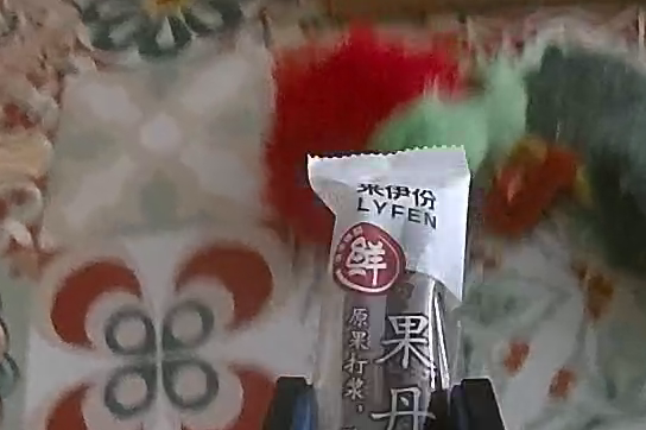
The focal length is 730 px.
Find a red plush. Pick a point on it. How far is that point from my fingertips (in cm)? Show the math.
Where the fingertips would meet: at (379, 406), depth: about 13.1 cm
Red plush: at (340, 92), depth: about 21.6 cm
Forward = object depth - fingertip depth = 21.6 - 13.1 = 8.5 cm
Right of the fingertips: about -1.2 cm
Down from the fingertips: about -7.2 cm
Distance = sqrt(forward^2 + right^2 + down^2) = sqrt(8.5^2 + (-1.2)^2 + (-7.2)^2) = 11.2 cm
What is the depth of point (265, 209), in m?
0.26
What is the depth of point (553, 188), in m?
0.25
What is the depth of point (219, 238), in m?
0.25
